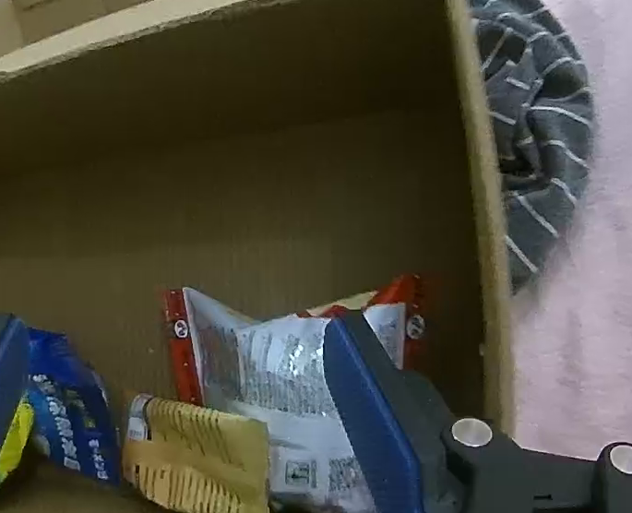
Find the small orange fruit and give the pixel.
not in view
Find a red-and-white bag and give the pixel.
(273, 394)
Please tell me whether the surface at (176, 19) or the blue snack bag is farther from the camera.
the blue snack bag
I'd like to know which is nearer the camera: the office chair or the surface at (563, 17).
office chair not found
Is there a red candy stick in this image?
no
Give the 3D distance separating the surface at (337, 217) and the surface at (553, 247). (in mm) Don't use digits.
ninety-five millimetres
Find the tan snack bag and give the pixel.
(199, 463)
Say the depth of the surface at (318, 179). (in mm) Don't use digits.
two hundred forty-three millimetres
